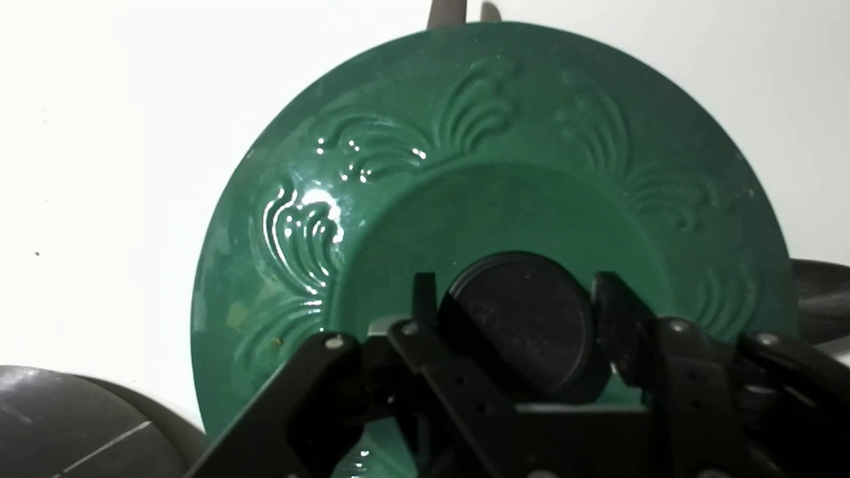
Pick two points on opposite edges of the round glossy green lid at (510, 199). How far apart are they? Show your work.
True size ~ 21.5 cm
Edge pixels: (201, 255), (744, 158)
Size in pixels = sqrt((744 - 201)**2 + (255 - 158)**2) = 552 px
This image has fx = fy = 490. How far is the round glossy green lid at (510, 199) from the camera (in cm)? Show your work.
Depth = focal length * true size / size in pixels = 490 * 21.5 / 552 = 19.1 cm
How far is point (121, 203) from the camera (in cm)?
22.9
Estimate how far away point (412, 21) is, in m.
0.238
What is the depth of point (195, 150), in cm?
23.1
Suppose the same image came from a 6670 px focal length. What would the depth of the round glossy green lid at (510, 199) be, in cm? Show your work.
Depth = focal length * true size / size in pixels = 6670 * 21.5 / 552 = 259.8 cm
